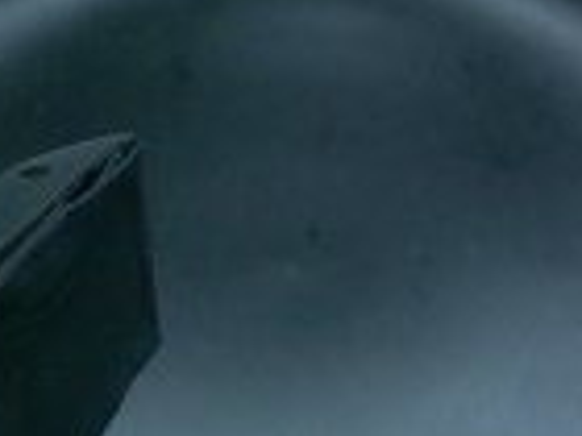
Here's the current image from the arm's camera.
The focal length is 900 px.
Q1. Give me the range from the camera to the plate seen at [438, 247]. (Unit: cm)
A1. 18.2 centimeters

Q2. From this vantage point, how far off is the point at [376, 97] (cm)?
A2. 19.9 centimeters

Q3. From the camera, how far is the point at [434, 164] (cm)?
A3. 19.1 centimeters

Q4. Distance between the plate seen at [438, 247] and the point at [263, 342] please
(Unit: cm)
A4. 3.9 centimeters

